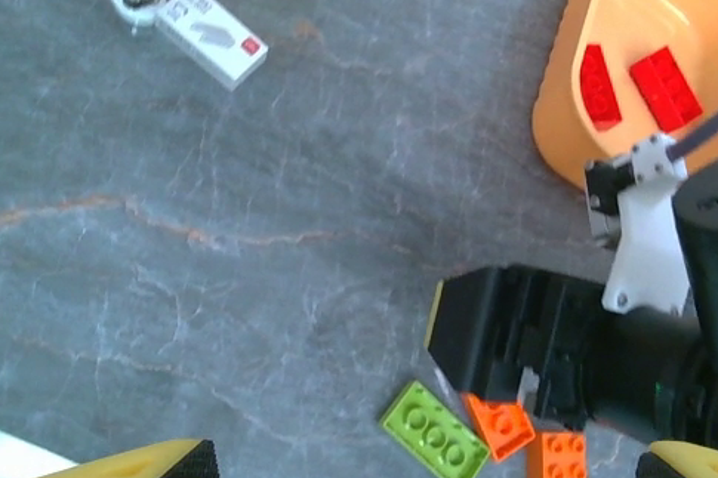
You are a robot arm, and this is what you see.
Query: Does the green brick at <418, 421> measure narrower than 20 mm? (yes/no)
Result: No
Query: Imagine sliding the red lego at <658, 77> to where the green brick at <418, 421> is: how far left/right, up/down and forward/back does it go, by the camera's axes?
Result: Left by 191 mm, down by 236 mm, back by 128 mm
